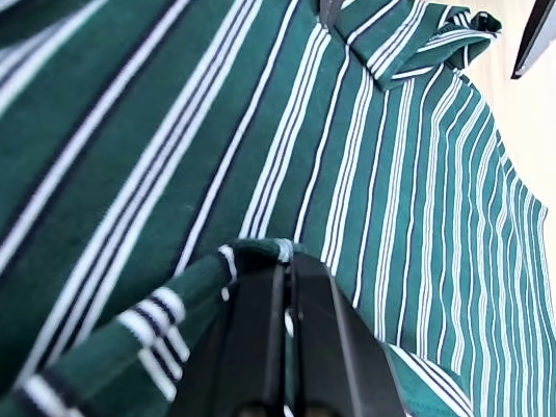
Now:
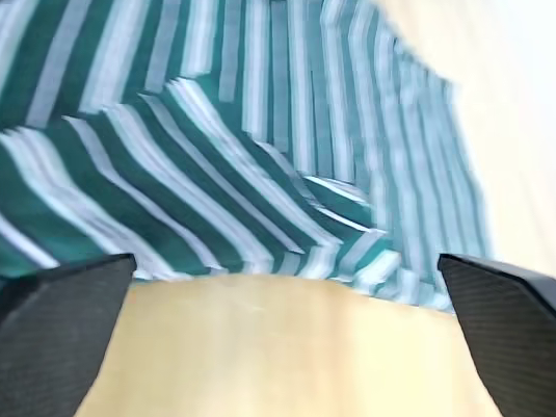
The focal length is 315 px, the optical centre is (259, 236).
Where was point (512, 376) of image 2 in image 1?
on the gripper
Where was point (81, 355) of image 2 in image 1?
on the gripper
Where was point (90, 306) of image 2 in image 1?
on the gripper
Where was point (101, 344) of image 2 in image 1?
on the gripper
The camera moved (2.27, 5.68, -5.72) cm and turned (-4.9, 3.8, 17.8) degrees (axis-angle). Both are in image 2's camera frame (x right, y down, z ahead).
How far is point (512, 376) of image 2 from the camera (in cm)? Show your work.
Same point in image 1: it moves with the camera, so can't triangulate
Estimated depth: about 6.4 cm
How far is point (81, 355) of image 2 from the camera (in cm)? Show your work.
Same point in image 1: it moves with the camera, so can't triangulate
Estimated depth: about 6.8 cm
